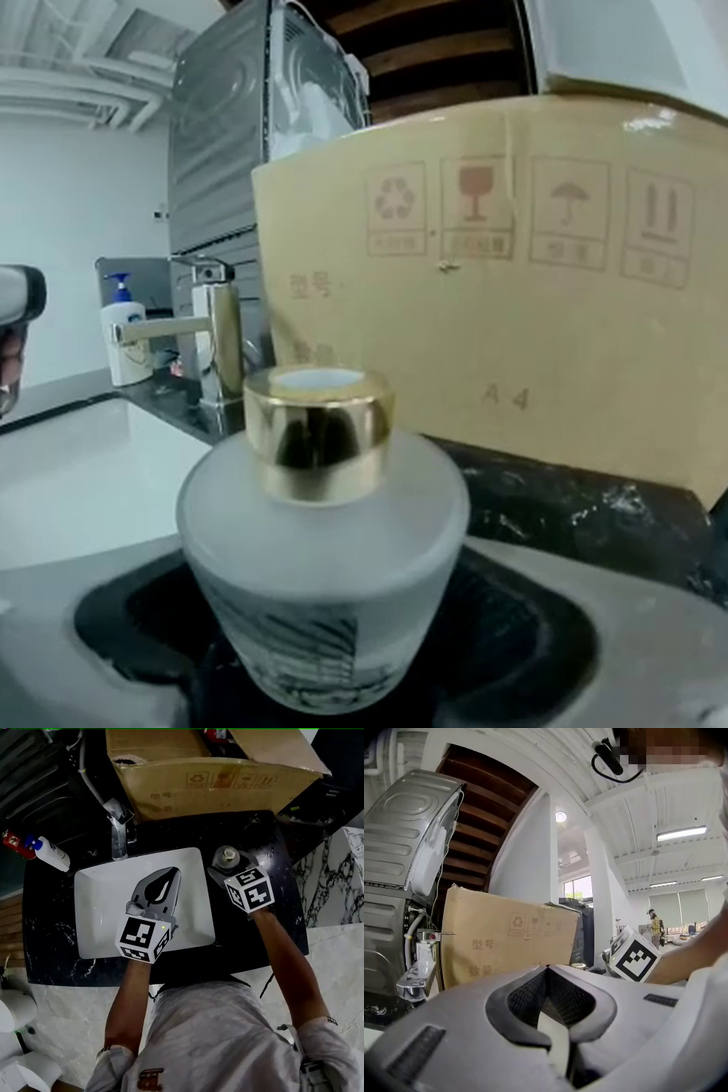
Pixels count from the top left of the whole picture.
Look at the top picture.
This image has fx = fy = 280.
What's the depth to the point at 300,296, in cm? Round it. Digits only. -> 28
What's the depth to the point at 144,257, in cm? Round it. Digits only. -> 166
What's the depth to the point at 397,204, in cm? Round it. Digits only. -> 20
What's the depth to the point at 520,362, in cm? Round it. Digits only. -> 20
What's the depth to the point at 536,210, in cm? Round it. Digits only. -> 16
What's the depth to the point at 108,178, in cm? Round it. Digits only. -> 141
